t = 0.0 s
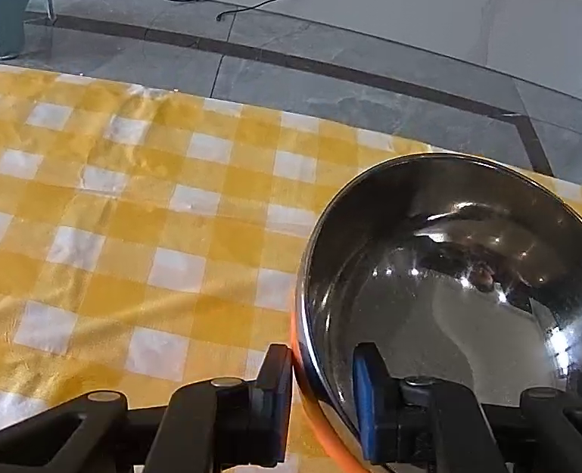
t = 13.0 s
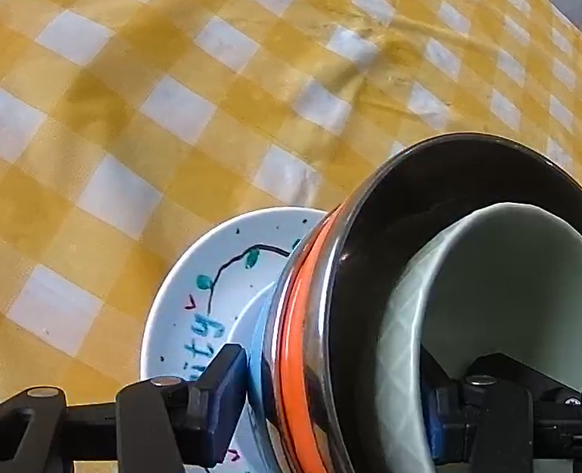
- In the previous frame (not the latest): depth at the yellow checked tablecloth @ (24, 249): 29.9 cm.
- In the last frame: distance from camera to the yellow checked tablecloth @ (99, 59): 24.0 cm.
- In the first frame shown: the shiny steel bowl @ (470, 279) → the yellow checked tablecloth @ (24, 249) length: 24.0 cm.
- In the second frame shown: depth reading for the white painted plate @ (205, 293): 21.1 cm.
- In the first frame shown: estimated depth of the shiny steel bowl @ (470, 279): 20.1 cm.
